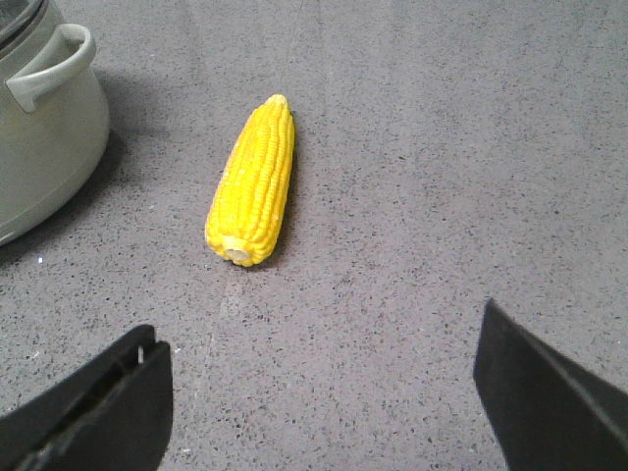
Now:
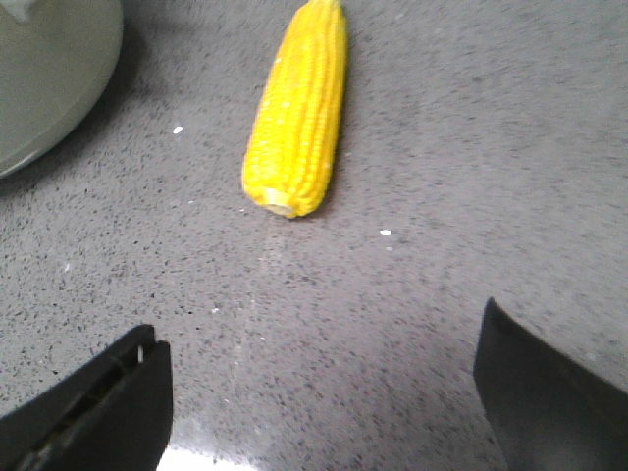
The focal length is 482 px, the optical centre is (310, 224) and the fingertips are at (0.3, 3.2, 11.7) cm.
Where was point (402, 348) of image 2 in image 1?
[347, 368]
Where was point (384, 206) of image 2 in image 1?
[328, 254]
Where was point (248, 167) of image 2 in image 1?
[210, 220]
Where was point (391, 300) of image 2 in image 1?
[336, 329]
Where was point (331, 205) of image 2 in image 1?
[283, 257]
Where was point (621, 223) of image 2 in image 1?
[525, 255]
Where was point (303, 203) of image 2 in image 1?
[257, 249]
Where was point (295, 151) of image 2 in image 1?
[249, 204]
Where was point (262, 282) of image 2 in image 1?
[221, 322]
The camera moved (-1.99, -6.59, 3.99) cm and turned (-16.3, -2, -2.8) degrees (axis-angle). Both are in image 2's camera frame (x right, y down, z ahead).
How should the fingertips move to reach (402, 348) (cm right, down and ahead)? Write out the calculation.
In image 1: (347, 368)
Lens distortion: small
With the camera's turn undone = (347, 368) rotated by (16.3, 2, 2.8) degrees = (359, 229)
Parallax in y = 229 - 348 = -119 px
Pixels from centre = 229 - 224 = 5 px
Depth = (focal length * move down - pixels from centre * move ahead) / parallax = (482 * (-6.59) - 5 * 3.99) / (-119) = (-3176.38 - 19.95) / (-119) = -3196.33 / (-119) = 26.9 cm
Right of the camera = (x - centre x) * depth / focal length = (402 - 310) * 26.9 / 482 = 5.1 cm
Down from the camera = (y - centre y) * depth / focal length = (348 - 224) * 26.9 / 482 = 6.9 cm
From the fingertips = (right, down, depth) - fingertips = (5.1, 6.9, 26.9) - (0.3, 3.2, 11.7) = (4.8, 3.7, 15.2) cm
Between the fingers? no
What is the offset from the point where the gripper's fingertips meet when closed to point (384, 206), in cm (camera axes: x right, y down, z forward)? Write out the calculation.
In image 1: (328, 254)
Lens distortion: small
With the camera's turn undone = (328, 254) rotated by (16.3, 2, 2.8) degrees = (347, 116)
Parallax in y = 116 - 206 = -90 px
Pixels from centre = 116 - 224 = -108 px
Depth = (focal length * move down - pixels from centre * move ahead) / parallax = (482 * (-6.59) - (-108) * 3.99) / (-90) = (-3176.38 - (-430.92)) / (-90) = -2745.46 / (-90) = 30.5 cm
Right of the camera = (x - centre x) * depth / focal length = (384 - 310) * 30.5 / 482 = 4.7 cm
Down from the camera = (y - centre y) * depth / focal length = (206 - 224) * 30.5 / 482 = -1.1 cm
From the fingertips = (right, down, depth) - fingertips = (4.7, -1.1, 30.5) - (0.3, 3.2, 11.7) = (4.4, -4.3, 18.8) cm
Between the fingers? no
